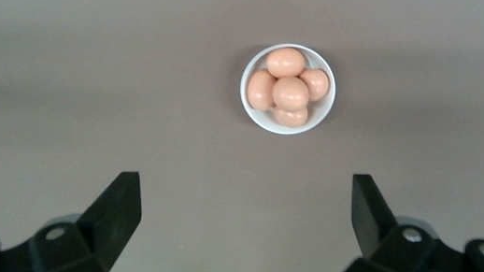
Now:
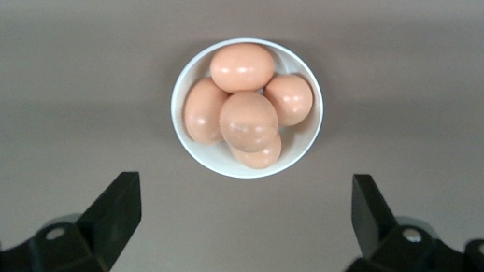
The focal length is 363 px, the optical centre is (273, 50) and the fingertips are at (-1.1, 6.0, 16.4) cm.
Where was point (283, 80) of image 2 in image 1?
[310, 72]
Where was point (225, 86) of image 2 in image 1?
[275, 73]
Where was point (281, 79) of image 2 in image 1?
[309, 71]
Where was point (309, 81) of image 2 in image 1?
[327, 73]
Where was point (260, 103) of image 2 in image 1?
[298, 82]
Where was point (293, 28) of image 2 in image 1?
[317, 39]
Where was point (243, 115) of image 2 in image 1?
[289, 88]
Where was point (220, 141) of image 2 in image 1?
[269, 109]
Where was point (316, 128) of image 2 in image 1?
[330, 103]
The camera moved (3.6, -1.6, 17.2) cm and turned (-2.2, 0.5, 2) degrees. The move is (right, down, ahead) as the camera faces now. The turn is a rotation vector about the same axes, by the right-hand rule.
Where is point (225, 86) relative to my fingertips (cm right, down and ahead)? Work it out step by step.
In image 1: (275, 73)
Lens distortion: small
Without the rotation = (275, 73) rotated by (2.2, -0.5, -2) degrees = (272, 59)
Shift in x = 272 − 225 = 47 px
Pixels from centre = 272 − 273 = -1 px
Depth = (focal length × move right − pixels from centre × move ahead) / shift = (363 × 3.6 − (-1) × 17.2) / 47 = (1306.8 − (-17.2)) / 47 = 1324 / 47 = 28.2 cm
Right of the camera = (x − centre x) × depth / focal length = (225 − 273) × 28.2 / 363 = -3.7 cm
Down from the camera = (y − centre y) × depth / focal length = (86 − 50) × 28.2 / 363 = 2.8 cm
From the fingertips = (right, down, depth) − fingertips = (-3.7, 2.8, 28.2) − (-1.1, 6.0, 16.4) = (-2.6, -3.2, 11.8) cm
Between the fingers? no
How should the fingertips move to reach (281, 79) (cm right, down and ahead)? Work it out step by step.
In image 1: (309, 71)
Lens distortion: small
Without the rotation = (309, 71) rotated by (2.2, -0.5, -2) degrees = (306, 56)
Shift in x = 306 − 281 = 25 px
Pixels from centre = 306 − 273 = 33 px
Depth = (focal length × move right − pixels from centre × move ahead) / shift = (363 × 3.6 − 33 × 17.2) / 25 = (1306.8 − 567.6) / 25 = 739.2 / 25 = 29.6 cm
Right of the camera = (x − centre x) × depth / focal length = (281 − 273) × 29.6 / 363 = 0.7 cm
Down from the camera = (y − centre y) × depth / focal length = (79 − 50) × 29.6 / 363 = 2.4 cm
From the fingertips = (right, down, depth) − fingertips = (0.7, 2.4, 29.6) − (-1.1, 6.0, 16.4) = (1.8, -3.6, 13.2) cm
Between the fingers? no
